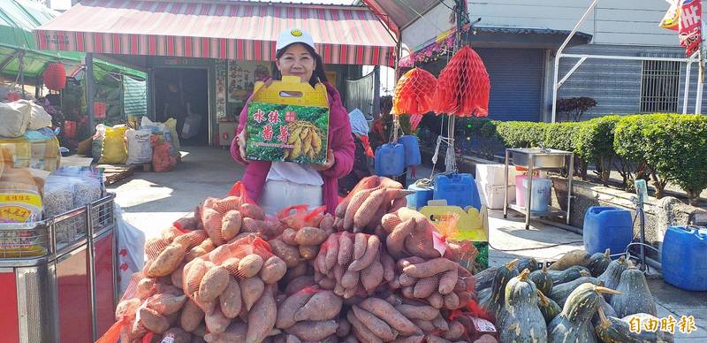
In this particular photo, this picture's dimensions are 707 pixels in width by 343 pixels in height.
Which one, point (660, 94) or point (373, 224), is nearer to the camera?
point (373, 224)

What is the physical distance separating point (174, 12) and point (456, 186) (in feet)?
27.4

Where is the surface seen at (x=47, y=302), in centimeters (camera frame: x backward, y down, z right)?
(-228, 60, -139)

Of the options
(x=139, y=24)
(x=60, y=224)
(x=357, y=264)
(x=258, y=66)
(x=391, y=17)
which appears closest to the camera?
(x=357, y=264)

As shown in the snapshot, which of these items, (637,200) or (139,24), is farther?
(139,24)

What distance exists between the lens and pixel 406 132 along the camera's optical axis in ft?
35.4

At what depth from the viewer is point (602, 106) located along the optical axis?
43.9 feet

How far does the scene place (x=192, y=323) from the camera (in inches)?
69.0

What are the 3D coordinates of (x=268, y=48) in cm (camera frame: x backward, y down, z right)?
(-940, -231, -160)

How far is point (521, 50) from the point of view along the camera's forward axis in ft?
42.6

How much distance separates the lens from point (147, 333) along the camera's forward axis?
1769 millimetres

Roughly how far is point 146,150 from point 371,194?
32.3 ft

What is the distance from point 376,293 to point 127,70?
770 inches

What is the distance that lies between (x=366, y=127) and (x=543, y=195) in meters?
3.07

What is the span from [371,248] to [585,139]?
18.8 feet

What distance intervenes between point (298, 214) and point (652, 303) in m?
1.75

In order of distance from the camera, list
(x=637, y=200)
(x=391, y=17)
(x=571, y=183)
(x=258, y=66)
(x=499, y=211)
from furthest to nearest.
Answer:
(x=258, y=66) > (x=391, y=17) > (x=499, y=211) > (x=571, y=183) > (x=637, y=200)

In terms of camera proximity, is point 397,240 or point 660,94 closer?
point 397,240

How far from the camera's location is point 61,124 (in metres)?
13.6

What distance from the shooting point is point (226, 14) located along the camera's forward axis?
11047 millimetres

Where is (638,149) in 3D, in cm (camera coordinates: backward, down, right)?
(-572, -25, 325)

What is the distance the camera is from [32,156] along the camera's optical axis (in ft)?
8.58

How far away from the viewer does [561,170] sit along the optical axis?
7406mm
